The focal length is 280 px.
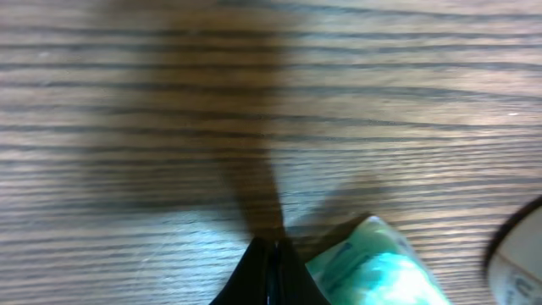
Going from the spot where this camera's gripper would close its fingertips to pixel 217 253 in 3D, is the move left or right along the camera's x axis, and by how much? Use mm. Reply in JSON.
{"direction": "left", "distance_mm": 19}

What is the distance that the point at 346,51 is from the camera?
77 mm

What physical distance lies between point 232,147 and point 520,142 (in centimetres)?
10.1

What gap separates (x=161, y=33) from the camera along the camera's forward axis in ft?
0.23

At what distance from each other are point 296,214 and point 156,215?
0.05 metres

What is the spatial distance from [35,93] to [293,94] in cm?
6.9

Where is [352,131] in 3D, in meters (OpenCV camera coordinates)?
(0.026, -0.007, 0.087)

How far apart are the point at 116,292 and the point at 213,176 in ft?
0.20

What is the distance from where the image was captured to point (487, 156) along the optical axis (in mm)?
97

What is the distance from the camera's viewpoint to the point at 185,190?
0.288 feet

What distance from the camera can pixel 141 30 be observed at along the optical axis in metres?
0.07

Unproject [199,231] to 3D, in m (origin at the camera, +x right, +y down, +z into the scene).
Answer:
(-0.025, 0.027, 0.095)

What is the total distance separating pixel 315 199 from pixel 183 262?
0.05 m

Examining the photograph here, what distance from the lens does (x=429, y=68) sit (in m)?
0.08

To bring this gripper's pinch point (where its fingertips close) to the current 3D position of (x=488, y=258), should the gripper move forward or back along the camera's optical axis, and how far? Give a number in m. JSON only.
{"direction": "forward", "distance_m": 0.023}

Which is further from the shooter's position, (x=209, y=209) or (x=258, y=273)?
(x=209, y=209)

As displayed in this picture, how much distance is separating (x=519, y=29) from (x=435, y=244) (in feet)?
0.26

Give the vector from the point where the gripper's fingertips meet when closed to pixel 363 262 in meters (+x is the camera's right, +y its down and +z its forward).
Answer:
(0.033, 0.004, 0.000)

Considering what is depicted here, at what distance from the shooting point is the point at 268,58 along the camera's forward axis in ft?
0.25

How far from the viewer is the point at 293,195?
0.307ft

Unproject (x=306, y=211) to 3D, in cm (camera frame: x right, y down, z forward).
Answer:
(1.2, 2.0, 9.7)

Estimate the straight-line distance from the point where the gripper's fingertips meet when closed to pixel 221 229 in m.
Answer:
0.02

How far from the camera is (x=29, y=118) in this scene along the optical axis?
0.07 meters

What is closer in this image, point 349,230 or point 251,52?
point 251,52

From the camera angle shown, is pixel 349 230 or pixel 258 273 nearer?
pixel 258 273
